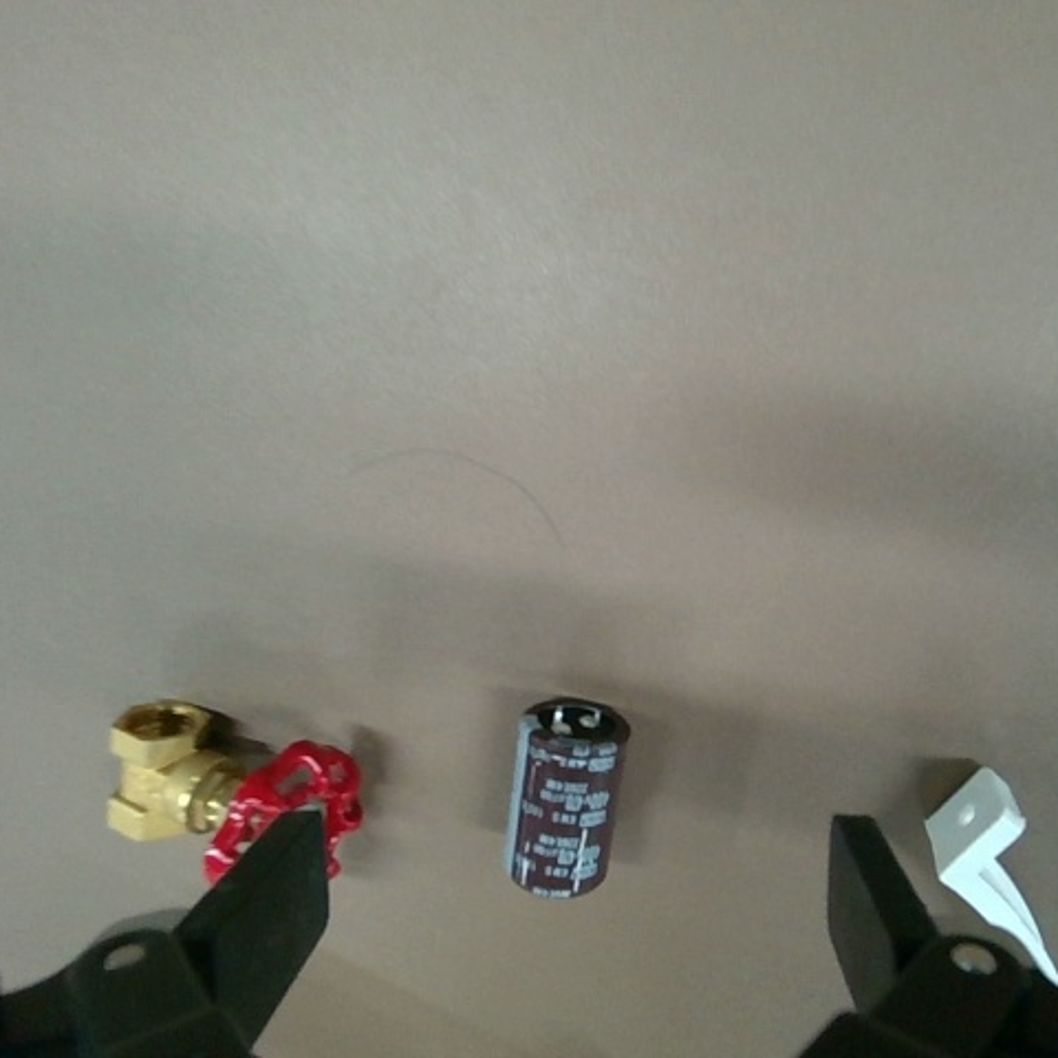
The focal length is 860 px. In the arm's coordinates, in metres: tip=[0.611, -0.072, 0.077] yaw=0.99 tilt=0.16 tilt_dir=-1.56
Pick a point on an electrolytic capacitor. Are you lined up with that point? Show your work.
Electrolytic capacitor: at (563, 801)
Where the gripper would land: (626, 722)
Offset right in the image ~ -0.014 m
Offset up in the image ~ -0.017 m
Image right, in the arm's axes = (cos(yaw), sin(yaw)) = (cos(0.99), sin(0.99)) = (0.549, 0.836)
Image up, in the arm's axes = (-sin(yaw), cos(yaw)) = (-0.836, 0.549)
Move = offset right * image right + offset up * image up = -0.014 * (0.549, 0.836) + (-0.017) * (-0.836, 0.549) = (0.007, -0.021) m
Target = tip + move = (0.611, -0.072) + (0.007, -0.021) = (0.618, -0.093) m
Length of the move = sqrt(0.007**2 + (-0.021)**2) = 0.022 m
Lined up (within 0.02 m)? 0.022 >= 0.02, so no
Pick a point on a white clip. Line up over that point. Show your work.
White clip: at (977, 823)
Where the gripper would land: (626, 722)
Offset right in the image ~ 0.091 m
Offset up in the image ~ -0.022 m
Image right, in the arm's axes = (cos(yaw), sin(yaw)) = (cos(0.99), sin(0.99)) = (0.549, 0.836)
Image up, in the arm's axes = (-sin(yaw), cos(yaw)) = (-0.836, 0.549)
Move = offset right * image right + offset up * image up = 0.091 * (0.549, 0.836) + (-0.022) * (-0.836, 0.549) = (0.068, 0.064) m
Target = tip + move = (0.611, -0.072) + (0.068, 0.064) = (0.679, -0.008) m
Length of the move = sqrt(0.068**2 + 0.064**2) = 0.093 m
Already lined up (within 0.02 m)? 0.093 >= 0.02, so no
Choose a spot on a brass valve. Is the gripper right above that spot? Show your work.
Brass valve: at (168, 772)
Where the gripper would land: (626, 722)
Offset right in the image ~ -0.132 m
Offset up in the image ~ -0.017 m
Image right, in the arm's axes = (cos(yaw), sin(yaw)) = (cos(0.99), sin(0.99)) = (0.549, 0.836)
Image up, in the arm's axes = (-sin(yaw), cos(yaw)) = (-0.836, 0.549)
Move = offset right * image right + offset up * image up = -0.132 * (0.549, 0.836) + (-0.017) * (-0.836, 0.549) = (-0.058, -0.120) m
Target = tip + move = (0.611, -0.072) + (-0.058, -0.120) = (0.553, -0.192) m
Length of the move = sqrt((-0.058)**2 + (-0.120)**2) = 0.133 m
Lined up (within 0.02 m)? 0.133 >= 0.02, so no
